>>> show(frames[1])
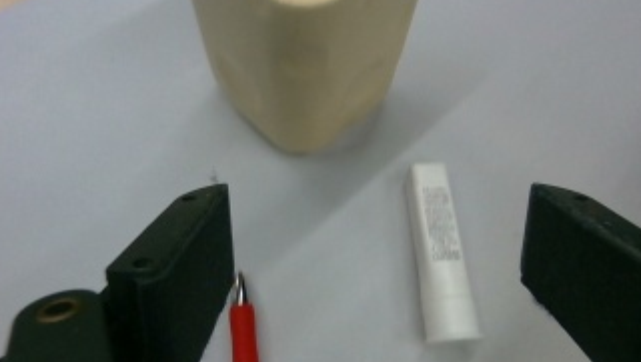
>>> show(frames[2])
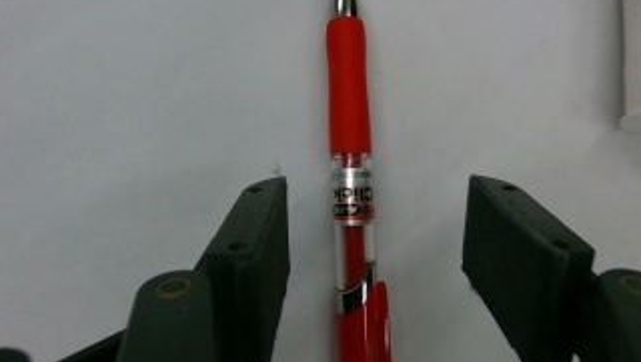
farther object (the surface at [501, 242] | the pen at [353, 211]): The pen at [353, 211]
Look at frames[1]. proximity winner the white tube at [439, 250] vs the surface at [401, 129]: The white tube at [439, 250]
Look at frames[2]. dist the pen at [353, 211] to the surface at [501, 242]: 44 mm
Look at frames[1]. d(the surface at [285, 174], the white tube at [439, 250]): 92 mm
